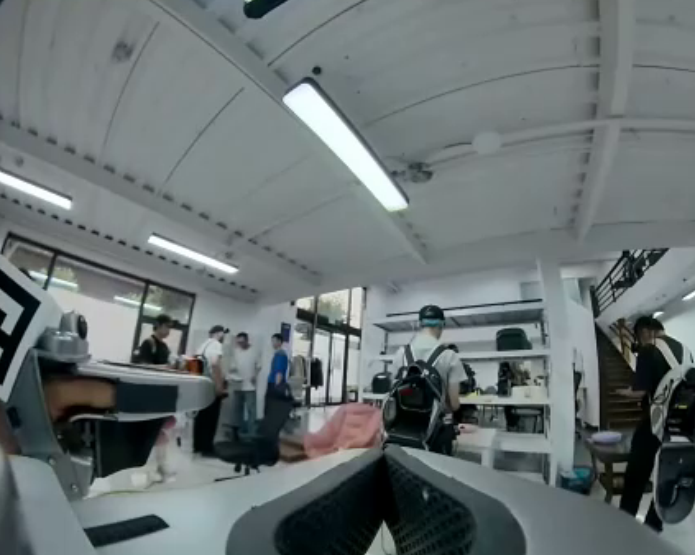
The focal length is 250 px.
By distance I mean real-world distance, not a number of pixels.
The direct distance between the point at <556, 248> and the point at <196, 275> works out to 5.6m.
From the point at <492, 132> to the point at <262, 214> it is 2.3m.
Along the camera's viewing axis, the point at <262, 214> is 2.8m out.
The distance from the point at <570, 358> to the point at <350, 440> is 2.4m.
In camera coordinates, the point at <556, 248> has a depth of 2.2m.
